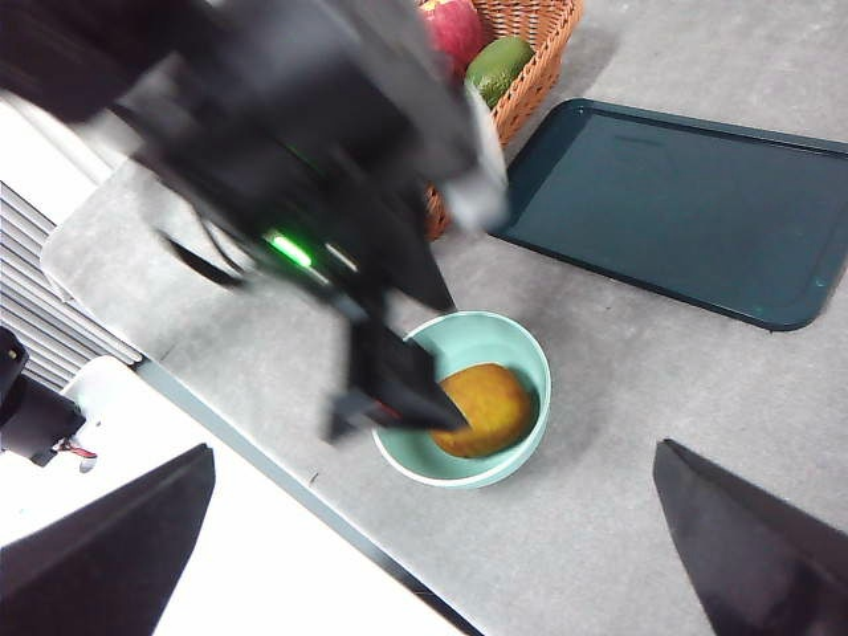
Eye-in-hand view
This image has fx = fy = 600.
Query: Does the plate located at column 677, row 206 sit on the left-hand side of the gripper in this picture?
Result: No
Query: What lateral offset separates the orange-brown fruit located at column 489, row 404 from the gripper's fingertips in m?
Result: 0.03 to the right
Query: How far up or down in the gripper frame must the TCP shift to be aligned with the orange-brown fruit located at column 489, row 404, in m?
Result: 0.12 down
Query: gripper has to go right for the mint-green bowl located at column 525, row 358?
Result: Yes
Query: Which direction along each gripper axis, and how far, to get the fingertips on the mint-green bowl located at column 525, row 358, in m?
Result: 0.06 to the right, 0.10 down, 0.26 forward
